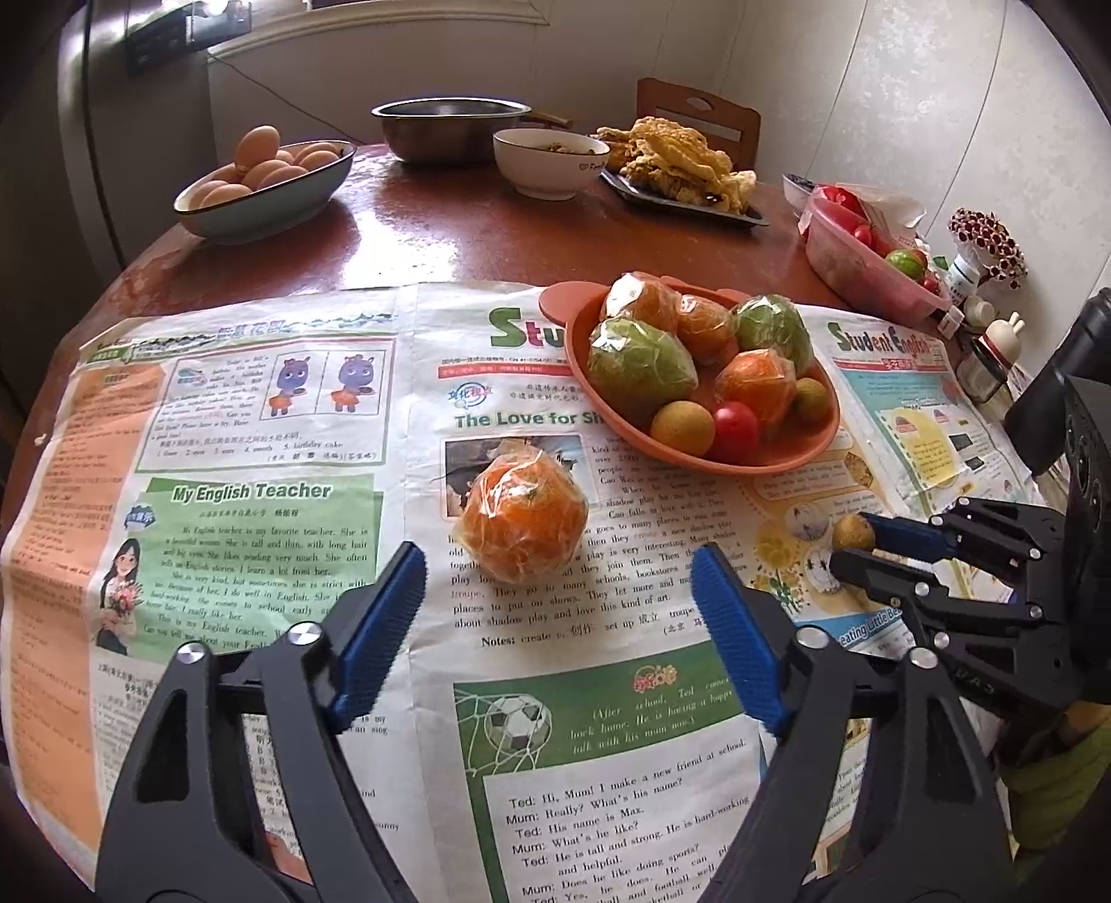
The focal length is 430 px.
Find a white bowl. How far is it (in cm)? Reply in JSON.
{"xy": [541, 174], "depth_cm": 32.7}
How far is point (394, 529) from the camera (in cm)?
14.9
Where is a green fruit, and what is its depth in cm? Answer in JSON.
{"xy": [900, 258], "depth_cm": 30.5}
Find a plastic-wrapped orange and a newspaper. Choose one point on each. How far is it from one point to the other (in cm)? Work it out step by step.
Plastic-wrapped orange: pixel (522, 522), depth ≈ 12.7 cm
Newspaper: pixel (557, 741), depth ≈ 11.4 cm
Difference across the image ≈ 7.3 cm
Depth difference = 12.7 - 11.4 = 1.3 cm
Straight-line distance = √(difference across the image² + depth difference²) = √(7.3² + 1.3²) = 7.4 cm
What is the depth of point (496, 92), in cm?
86.9
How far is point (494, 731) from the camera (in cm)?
11.3
